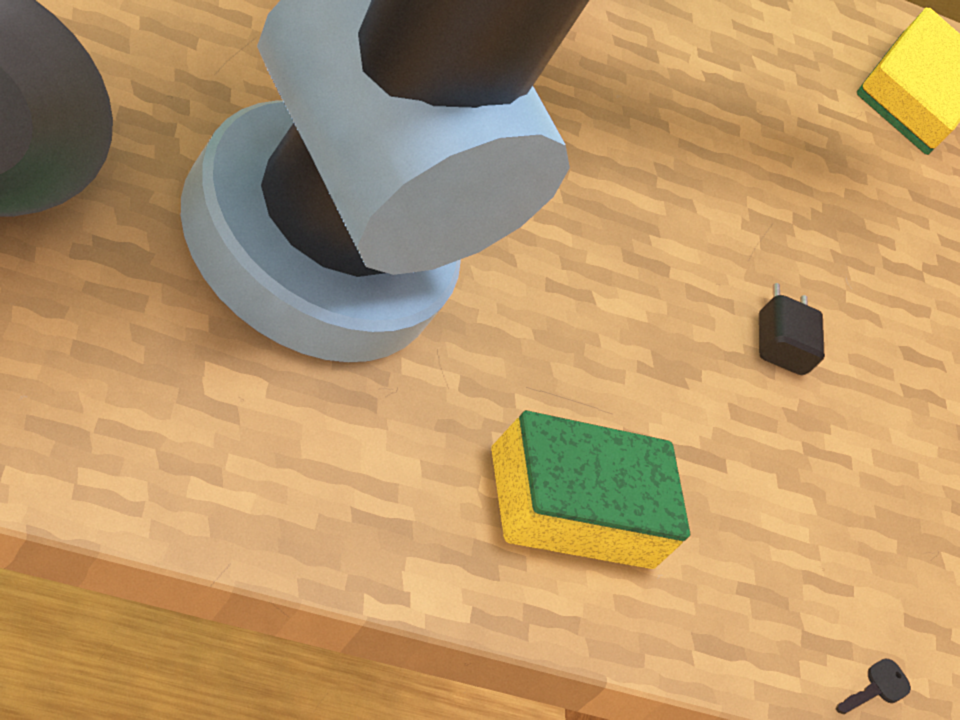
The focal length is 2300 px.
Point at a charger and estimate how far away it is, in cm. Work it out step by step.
Position in the image: (791, 333)
Edge pixels: (759, 316), (823, 344)
Apparent span = √((823 − 759)² + (344 − 316)²) = 70 px
Actual span ≈ 4.0 cm
Distance = focal length × actual span ÷ apparent span = 2300 × 4.0 ÷ 70 = 131.4 cm
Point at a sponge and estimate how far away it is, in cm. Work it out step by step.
Position in the image: (589, 490)
Edge pixels: (495, 472), (685, 507)
Apparent span = √((685 − 495)² + (507 − 472)²) = 193 px
Actual span ≈ 9.7 cm
Distance = focal length × actual span ÷ apparent span = 2300 × 9.7 ÷ 193 = 115.6 cm
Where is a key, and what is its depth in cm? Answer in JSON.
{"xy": [879, 686], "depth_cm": 119.0}
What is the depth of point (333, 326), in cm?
110.7
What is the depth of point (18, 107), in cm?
112.2
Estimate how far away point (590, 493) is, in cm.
112.0
